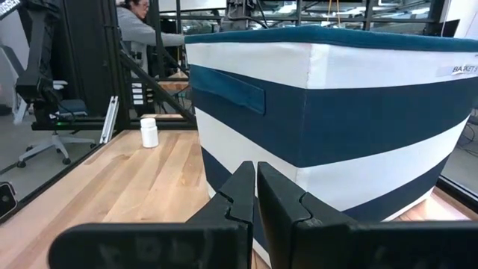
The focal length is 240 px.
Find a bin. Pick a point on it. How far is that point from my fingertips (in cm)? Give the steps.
Where the fingertips would meet: pixel (261, 175), depth ≈ 10.9 cm
Bin: pixel (337, 134), depth ≈ 19.3 cm
Ahead = object depth - fingertip depth = 19.3 - 10.9 = 8.4 cm
Right of the fingertips ≈ 6.9 cm
Down from the fingertips ≈ -1.8 cm
Distance = √(ahead² + right² + down²) = √(8.4² + 6.9² + (-1.8)²) = 11.0 cm
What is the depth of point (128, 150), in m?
0.61
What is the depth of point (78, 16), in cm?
281.1
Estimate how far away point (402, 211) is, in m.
0.37
